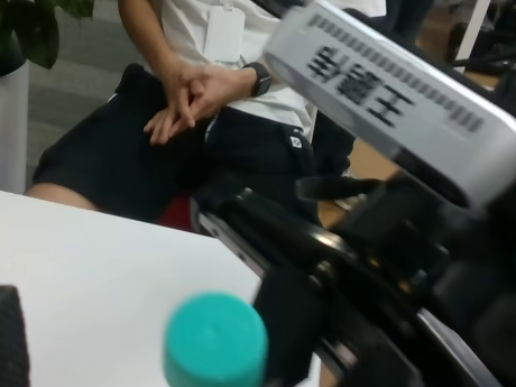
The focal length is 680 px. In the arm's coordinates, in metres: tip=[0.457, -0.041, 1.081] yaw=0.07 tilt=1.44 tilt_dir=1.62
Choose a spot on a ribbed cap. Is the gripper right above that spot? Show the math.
Ribbed cap: pixel (215, 349)
Spot straight below the gripper: below the image
Gap right in the image ≈ -0.011 m
Gap up in the image ≈ 0.008 m
Image right, in the arm's axes = (cos(yaw), sin(yaw)) = (cos(0.07), sin(0.07)) = (0.998, 0.070)
Image up, in the arm's axes = (-sin(yaw), cos(yaw)) = (-0.070, 0.998)
Move = gap right × image right + gap up × image up = -0.011 × (0.998, 0.070) + 0.008 × (-0.070, 0.998) = (-0.012, 0.007) m
New position = tip + move = (0.457, -0.041) + (-0.012, 0.007) = (0.445, -0.034) m
Length of the move = √((-0.012)² + 0.007²) = 0.014 m
Lined up (within 0.02 m)? 0.014 < 0.02, so yes
